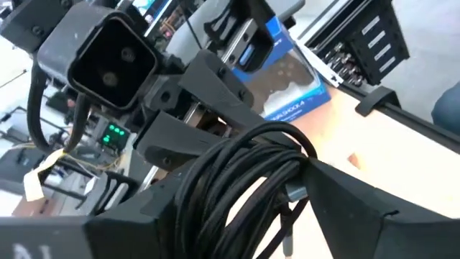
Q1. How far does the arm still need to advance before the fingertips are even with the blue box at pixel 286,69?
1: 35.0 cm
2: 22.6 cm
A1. 1

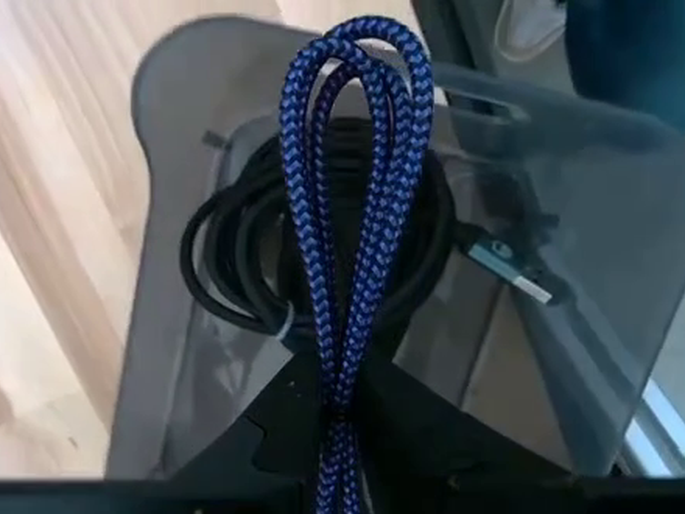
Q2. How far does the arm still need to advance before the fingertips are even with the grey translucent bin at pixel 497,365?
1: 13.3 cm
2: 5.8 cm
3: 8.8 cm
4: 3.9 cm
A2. 3

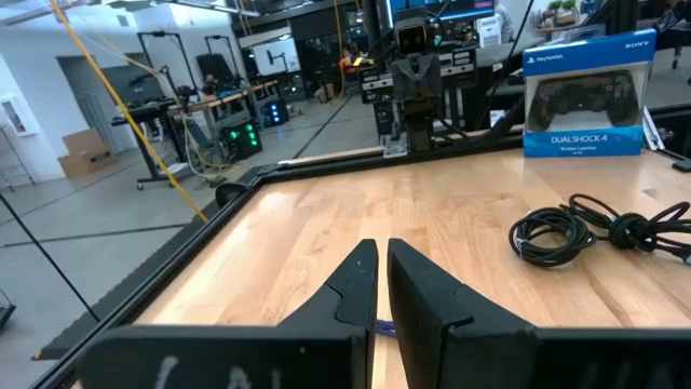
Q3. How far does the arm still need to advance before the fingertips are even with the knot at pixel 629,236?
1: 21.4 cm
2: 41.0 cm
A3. 1

